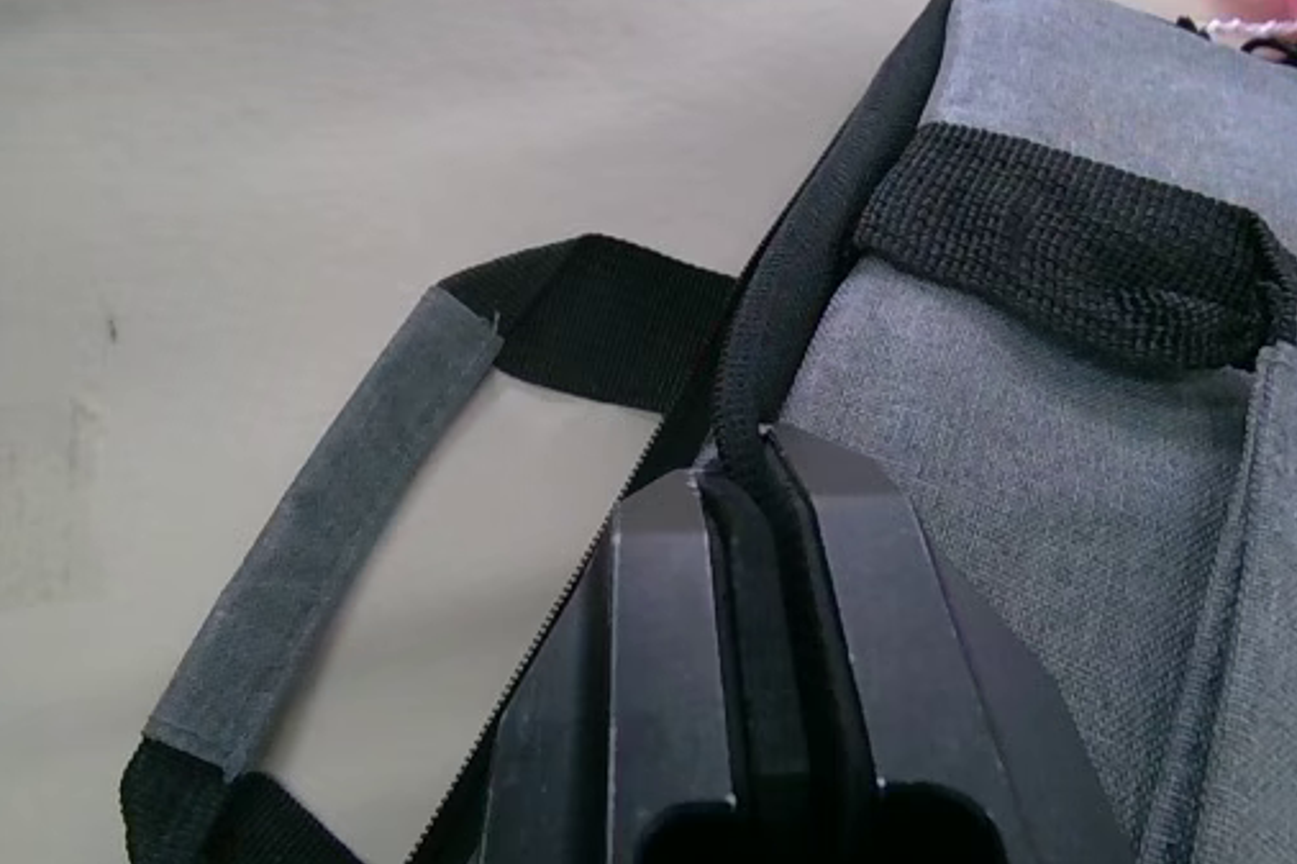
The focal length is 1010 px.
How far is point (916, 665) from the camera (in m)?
0.061
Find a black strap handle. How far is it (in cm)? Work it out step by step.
Location: (1065, 242)
Endpoints: (877, 193), (1291, 322)
Apparent size = √((1291 - 877)² + (322 - 193)²) = 434 px
True size ≈ 5.3 cm
Distance = focal length × true size / apparent size = 1010 × 5.3 / 434 = 12.3 cm
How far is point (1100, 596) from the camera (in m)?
0.104
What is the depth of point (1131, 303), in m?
0.124
